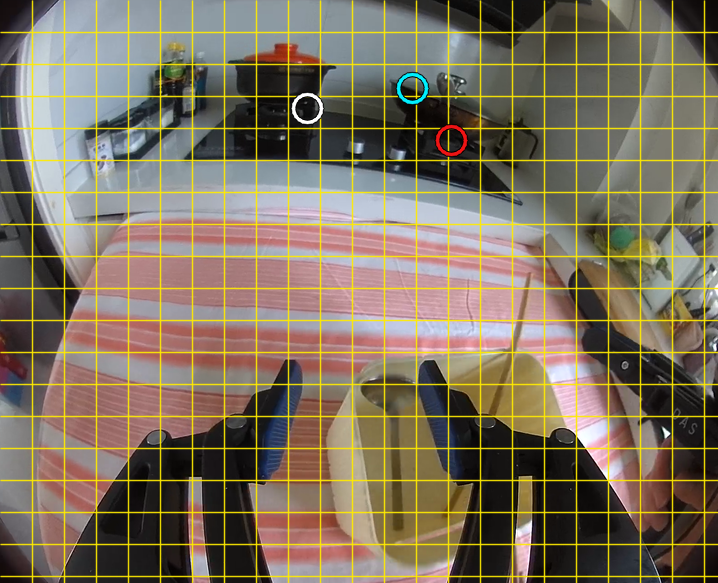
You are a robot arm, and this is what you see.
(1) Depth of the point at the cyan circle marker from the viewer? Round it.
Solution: approximately 50 centimeters
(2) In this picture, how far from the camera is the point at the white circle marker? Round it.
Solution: approximately 56 centimeters
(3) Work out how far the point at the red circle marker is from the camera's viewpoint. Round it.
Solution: approximately 61 centimeters
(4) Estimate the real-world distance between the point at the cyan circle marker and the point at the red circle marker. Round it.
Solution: approximately 17 centimeters
